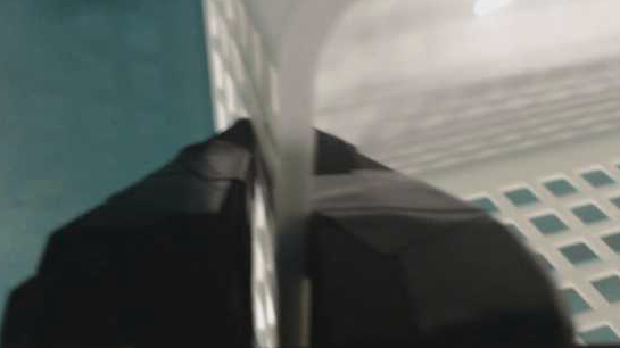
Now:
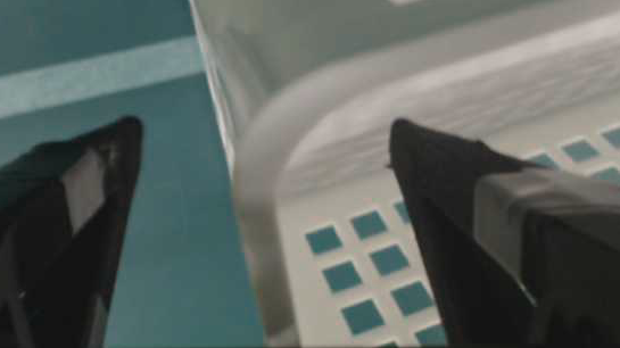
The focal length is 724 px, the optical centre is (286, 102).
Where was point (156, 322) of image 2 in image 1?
out of view
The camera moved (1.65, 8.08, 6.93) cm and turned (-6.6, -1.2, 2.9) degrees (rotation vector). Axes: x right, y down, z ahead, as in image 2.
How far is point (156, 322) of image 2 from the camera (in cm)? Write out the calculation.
Same point in image 1: out of view, so can't triangulate
Depth by eye ≈ 27.0 cm
